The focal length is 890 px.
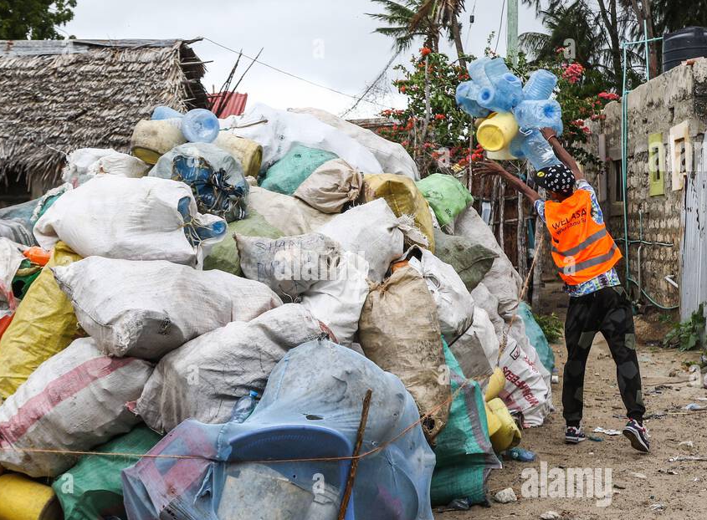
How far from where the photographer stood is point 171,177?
4574 millimetres

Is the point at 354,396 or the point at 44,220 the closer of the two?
the point at 354,396

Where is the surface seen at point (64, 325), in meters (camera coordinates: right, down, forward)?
(-1.23, 0.28, 3.73)

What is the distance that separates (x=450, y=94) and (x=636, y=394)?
5787 mm

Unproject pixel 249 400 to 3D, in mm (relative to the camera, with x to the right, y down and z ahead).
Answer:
(-375, 510, 3185)

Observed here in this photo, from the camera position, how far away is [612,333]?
4623 mm

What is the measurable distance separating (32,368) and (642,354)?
18.9ft

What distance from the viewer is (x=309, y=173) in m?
5.35

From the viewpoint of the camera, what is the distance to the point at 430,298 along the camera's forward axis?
153 inches

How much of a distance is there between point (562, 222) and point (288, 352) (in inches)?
77.3

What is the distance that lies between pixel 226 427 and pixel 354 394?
1.51ft

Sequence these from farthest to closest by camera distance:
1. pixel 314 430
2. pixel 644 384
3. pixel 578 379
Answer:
pixel 644 384 > pixel 578 379 > pixel 314 430

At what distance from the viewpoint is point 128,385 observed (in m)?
3.34

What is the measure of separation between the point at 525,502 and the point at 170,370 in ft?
5.41

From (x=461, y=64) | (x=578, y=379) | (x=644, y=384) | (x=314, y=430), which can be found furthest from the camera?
(x=461, y=64)

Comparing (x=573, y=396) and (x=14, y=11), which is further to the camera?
(x=14, y=11)

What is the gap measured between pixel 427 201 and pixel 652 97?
4.40 m

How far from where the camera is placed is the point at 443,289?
14.1 ft

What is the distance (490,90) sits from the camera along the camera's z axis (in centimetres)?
451

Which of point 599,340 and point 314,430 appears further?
point 599,340

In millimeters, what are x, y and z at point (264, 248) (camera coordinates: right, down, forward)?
(-407, -51, 4074)

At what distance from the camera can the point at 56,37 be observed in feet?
61.5

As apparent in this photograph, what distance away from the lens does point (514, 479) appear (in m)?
4.13
